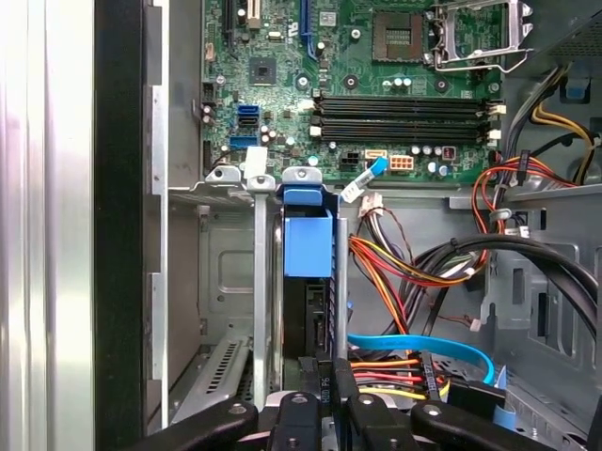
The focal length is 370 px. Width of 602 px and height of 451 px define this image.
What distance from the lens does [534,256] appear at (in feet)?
0.769

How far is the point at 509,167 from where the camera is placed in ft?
0.907

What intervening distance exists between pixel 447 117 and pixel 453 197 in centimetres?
6.6

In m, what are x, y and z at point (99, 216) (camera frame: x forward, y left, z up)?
(0.145, 0.079, 0.005)

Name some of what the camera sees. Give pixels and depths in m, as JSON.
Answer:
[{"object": "disk", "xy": [309, 246], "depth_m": 0.164}, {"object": "drive cage", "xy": [221, 272], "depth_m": 0.319}]

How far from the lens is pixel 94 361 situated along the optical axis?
0.478 ft

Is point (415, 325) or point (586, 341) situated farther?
point (415, 325)

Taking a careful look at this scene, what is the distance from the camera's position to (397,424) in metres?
0.094

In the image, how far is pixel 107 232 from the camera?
14.5 cm

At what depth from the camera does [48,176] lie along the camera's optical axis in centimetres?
31.4

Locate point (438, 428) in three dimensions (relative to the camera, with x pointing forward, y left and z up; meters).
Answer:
(0.095, -0.036, -0.051)

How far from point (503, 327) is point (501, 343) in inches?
1.81

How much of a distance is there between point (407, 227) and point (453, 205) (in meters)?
0.042

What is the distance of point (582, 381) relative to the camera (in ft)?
0.721

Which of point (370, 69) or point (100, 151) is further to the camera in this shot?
point (370, 69)

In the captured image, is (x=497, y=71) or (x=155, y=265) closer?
(x=155, y=265)

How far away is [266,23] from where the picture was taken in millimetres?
301

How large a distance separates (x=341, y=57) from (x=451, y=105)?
0.097 meters
